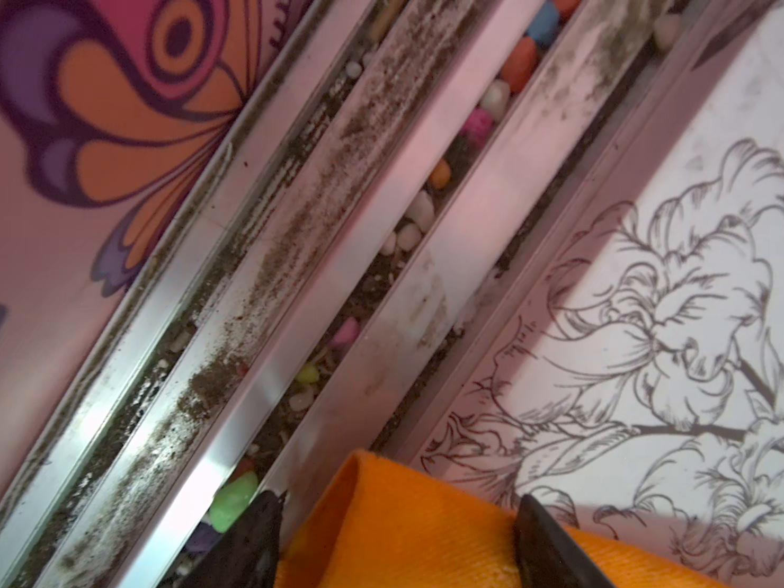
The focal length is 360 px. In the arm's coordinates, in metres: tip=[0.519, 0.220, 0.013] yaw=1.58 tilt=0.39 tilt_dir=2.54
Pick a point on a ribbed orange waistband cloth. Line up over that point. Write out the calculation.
Ribbed orange waistband cloth: pixel (399, 557)
Where the gripper would land: (398, 513)
Error right in the image ≈ -0.004 m
Error up in the image ≈ 0.003 m
Image right, in the arm's axes = (cos(yaw), sin(yaw)) = (cos(1.58), sin(1.58)) = (-0.009, 1.000)
Image up, in the arm's axes = (-sin(yaw), cos(yaw)) = (-1.000, -0.009)
Move = error right × image right + error up × image up = -0.004 × (-0.009, 1.000) + 0.003 × (-1.000, -0.009) = (-0.003, -0.004) m
Target = tip + move = (0.519, 0.220) + (-0.003, -0.004) = (0.516, 0.216) m
Length of the move = √((-0.003)² + (-0.004)²) = 0.005 m
Already lined up (within 0.02 m)? 0.005 < 0.02, so yes
